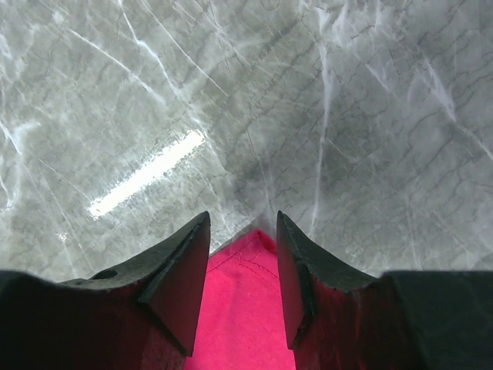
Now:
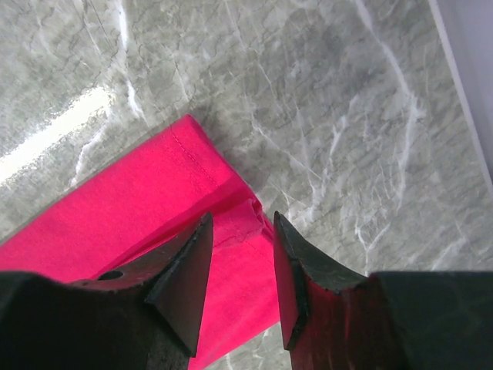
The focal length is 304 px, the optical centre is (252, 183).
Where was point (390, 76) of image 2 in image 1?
out of view
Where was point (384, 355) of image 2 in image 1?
on the gripper
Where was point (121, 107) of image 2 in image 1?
hidden
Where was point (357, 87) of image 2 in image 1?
out of view
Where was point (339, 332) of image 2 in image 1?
on the gripper
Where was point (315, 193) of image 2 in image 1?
out of view
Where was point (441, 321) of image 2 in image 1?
on the gripper
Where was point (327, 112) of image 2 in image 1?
out of view
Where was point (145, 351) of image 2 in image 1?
on the gripper
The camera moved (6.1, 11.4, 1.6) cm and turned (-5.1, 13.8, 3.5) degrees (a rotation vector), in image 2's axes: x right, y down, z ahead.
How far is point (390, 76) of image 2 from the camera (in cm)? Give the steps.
In image 1: out of view, so can't triangulate
Depth by eye: about 19.5 cm
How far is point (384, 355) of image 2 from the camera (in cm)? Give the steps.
In image 1: it moves with the camera, so can't triangulate
Depth by eye: about 3.2 cm
